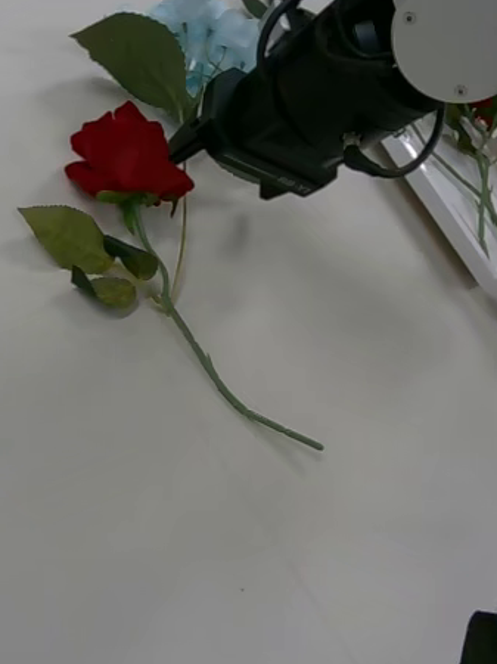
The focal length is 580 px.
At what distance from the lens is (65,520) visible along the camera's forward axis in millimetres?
339

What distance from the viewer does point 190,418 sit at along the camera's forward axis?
0.415 metres

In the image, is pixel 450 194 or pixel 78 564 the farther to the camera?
pixel 450 194

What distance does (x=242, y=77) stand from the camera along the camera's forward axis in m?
0.418

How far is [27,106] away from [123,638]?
0.405 m

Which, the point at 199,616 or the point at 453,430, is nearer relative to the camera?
the point at 199,616

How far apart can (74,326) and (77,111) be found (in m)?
0.211

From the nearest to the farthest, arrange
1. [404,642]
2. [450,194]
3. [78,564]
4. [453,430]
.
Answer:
[78,564], [404,642], [453,430], [450,194]

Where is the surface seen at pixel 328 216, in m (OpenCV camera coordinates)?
(0.081, -0.119, 0.603)

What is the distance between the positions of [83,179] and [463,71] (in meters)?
0.274

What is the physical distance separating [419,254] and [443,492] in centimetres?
26.8

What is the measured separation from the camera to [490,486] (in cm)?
54.6

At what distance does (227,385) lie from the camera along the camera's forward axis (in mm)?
444

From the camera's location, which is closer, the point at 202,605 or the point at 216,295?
the point at 202,605

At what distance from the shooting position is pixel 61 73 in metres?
0.502

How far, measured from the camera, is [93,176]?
0.432 metres

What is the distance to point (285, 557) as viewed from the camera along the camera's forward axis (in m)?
0.404

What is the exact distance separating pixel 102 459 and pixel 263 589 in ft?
0.455

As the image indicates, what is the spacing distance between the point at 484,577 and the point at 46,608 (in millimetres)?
362

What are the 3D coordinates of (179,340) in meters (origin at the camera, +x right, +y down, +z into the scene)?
(-0.053, 0.006, 0.440)

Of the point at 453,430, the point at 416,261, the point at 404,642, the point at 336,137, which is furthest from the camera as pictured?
the point at 416,261

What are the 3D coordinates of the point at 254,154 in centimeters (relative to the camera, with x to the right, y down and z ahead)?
(0.4, -12.8, 42.1)

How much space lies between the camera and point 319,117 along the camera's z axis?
37.3 cm
